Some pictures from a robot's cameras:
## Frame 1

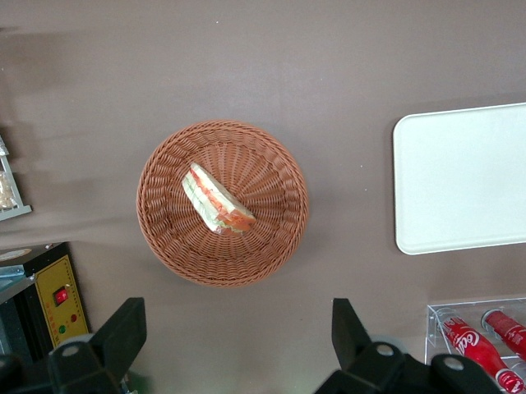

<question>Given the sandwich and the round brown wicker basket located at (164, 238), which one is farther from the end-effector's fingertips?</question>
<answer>round brown wicker basket</answer>
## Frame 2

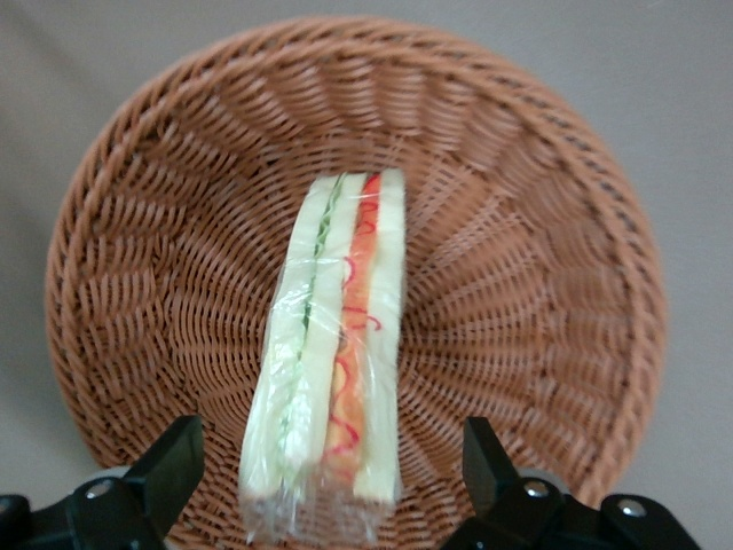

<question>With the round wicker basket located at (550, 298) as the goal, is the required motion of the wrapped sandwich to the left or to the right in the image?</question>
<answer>right</answer>
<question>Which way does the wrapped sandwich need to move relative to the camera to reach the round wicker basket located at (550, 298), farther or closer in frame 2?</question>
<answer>farther</answer>
